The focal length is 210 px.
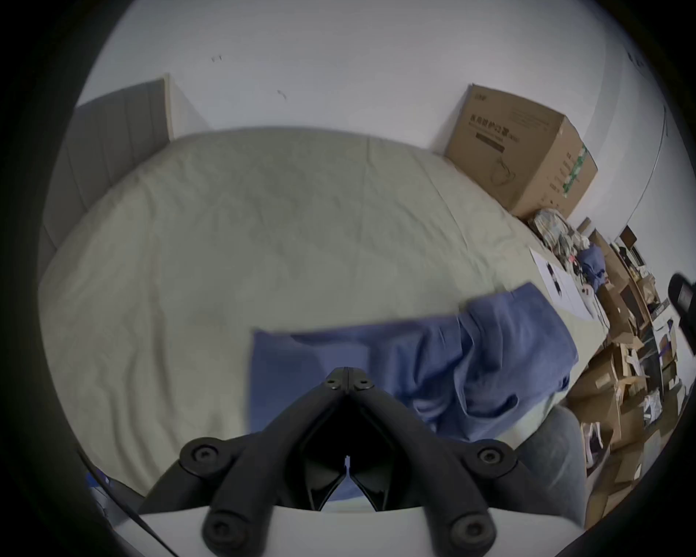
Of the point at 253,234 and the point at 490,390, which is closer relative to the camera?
the point at 490,390

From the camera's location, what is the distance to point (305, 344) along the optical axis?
18.8 cm

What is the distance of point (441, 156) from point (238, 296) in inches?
47.38

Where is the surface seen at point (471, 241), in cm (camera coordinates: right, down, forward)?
(26.2, -8.0, 39.0)

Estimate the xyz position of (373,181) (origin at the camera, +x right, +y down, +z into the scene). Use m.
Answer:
(0.062, -0.233, 0.465)

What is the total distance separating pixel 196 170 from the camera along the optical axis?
385 millimetres

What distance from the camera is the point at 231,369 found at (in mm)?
161

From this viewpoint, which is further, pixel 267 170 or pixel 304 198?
pixel 267 170

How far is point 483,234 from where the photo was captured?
0.43 metres

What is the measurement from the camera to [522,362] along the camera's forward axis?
187mm

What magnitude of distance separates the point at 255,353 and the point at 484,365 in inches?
9.55

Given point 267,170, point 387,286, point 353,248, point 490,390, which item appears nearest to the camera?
point 490,390

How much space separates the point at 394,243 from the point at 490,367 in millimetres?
225

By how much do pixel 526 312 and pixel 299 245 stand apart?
0.36m

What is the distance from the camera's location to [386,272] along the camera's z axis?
279 mm

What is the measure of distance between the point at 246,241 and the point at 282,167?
0.880ft

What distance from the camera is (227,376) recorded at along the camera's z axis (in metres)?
0.15

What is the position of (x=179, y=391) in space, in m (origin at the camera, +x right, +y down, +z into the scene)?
(-0.155, 0.104, 0.131)

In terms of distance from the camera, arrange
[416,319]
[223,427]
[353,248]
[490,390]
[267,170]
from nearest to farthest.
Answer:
[223,427]
[490,390]
[416,319]
[353,248]
[267,170]

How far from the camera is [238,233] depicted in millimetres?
271

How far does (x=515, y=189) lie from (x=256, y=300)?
928mm

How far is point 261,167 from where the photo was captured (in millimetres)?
423

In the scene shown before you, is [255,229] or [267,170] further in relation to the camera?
[267,170]
